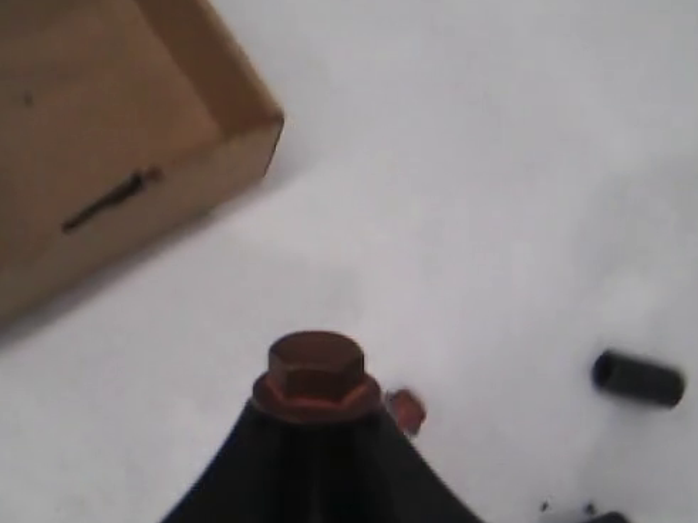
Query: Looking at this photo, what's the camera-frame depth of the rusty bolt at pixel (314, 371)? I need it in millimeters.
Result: 103 mm
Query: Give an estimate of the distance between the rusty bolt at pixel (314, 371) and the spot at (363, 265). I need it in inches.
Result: 8.4 in
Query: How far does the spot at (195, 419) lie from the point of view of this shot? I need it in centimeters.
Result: 27.5 cm
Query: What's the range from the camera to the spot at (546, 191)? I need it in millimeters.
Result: 357 mm
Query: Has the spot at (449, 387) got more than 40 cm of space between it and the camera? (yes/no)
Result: no
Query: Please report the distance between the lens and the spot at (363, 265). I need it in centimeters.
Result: 31.7 cm
